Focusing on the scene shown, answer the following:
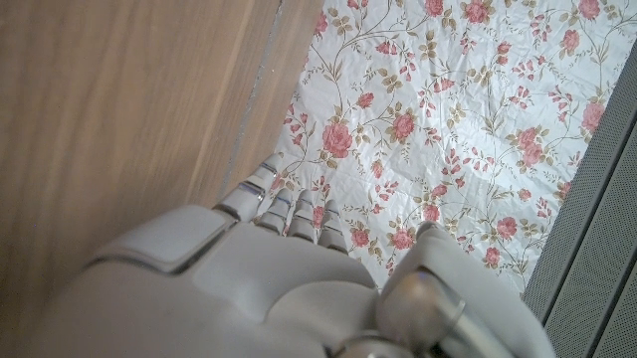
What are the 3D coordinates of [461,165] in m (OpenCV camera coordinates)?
(0.376, -0.054, 0.600)

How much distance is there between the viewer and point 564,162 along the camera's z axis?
625 millimetres

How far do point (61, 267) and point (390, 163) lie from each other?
0.582 m

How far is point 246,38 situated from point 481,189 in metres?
0.661

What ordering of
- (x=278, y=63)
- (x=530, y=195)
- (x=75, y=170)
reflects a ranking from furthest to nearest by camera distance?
(x=530, y=195), (x=278, y=63), (x=75, y=170)

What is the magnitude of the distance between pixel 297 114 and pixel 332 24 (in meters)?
0.221

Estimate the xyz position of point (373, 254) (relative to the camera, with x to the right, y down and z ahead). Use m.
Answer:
(0.141, 0.171, 0.610)

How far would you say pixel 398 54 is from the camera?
1.849ft

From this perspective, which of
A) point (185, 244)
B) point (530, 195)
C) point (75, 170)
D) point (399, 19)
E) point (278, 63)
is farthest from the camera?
point (530, 195)

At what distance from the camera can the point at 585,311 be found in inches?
40.61

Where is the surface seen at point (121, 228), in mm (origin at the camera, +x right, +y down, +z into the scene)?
(-134, 25, 147)

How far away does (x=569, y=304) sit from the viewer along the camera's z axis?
1.088 metres

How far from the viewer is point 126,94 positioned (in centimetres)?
11.8

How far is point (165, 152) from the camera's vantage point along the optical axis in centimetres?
16.4

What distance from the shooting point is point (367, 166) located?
0.587m

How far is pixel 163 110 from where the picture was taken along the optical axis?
148 mm

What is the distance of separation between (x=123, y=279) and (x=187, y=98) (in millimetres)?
153

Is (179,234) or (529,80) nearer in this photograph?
(179,234)

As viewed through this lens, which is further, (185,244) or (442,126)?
(442,126)

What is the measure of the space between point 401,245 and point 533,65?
22.36 inches

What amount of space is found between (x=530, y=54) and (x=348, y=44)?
0.486 m

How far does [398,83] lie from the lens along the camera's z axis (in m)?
0.570

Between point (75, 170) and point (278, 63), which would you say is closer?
point (75, 170)
